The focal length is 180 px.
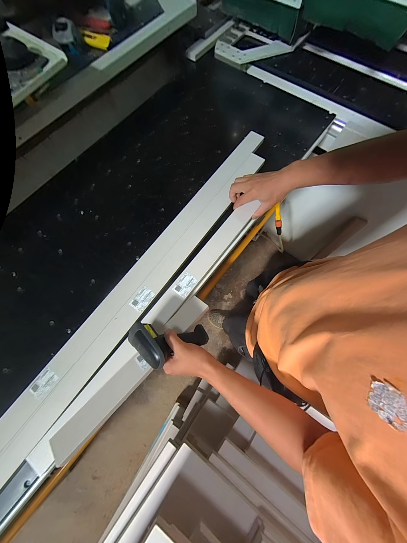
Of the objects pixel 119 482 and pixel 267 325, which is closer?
pixel 267 325

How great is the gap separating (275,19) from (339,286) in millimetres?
1032

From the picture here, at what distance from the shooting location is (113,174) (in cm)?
59.0

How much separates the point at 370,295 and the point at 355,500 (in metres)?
0.218

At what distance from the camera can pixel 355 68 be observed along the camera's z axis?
26.42 inches

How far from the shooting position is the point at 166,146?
62.5 centimetres

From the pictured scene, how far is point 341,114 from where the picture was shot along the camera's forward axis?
0.657m

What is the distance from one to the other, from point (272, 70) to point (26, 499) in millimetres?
1465

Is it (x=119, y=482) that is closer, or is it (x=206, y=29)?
(x=206, y=29)

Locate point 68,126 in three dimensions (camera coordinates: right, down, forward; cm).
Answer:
(-58.0, -62.3, 78.0)

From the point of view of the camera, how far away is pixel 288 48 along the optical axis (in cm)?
72.3

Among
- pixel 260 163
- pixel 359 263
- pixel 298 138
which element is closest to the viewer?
pixel 359 263

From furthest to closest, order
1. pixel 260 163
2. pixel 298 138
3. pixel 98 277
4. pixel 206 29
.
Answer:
1. pixel 206 29
2. pixel 298 138
3. pixel 260 163
4. pixel 98 277

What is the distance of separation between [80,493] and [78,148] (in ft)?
6.334

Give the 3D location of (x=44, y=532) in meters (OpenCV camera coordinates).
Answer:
(-0.897, 1.469, 1.021)

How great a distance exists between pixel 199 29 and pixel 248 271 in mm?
1292

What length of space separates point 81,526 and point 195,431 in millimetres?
1190

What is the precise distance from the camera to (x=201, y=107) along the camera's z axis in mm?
676

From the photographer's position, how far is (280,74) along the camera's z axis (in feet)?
2.358

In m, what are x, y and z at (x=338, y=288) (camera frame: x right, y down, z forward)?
(0.201, 0.026, 0.271)

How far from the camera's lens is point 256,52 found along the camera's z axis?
73.3cm

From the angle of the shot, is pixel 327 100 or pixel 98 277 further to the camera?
pixel 327 100

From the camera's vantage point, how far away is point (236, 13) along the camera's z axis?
28.31 inches
